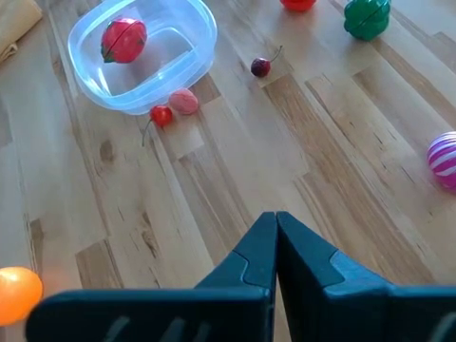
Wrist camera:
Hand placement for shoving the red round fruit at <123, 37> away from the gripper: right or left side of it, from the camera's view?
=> right
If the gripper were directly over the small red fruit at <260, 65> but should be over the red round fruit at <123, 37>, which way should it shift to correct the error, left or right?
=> left
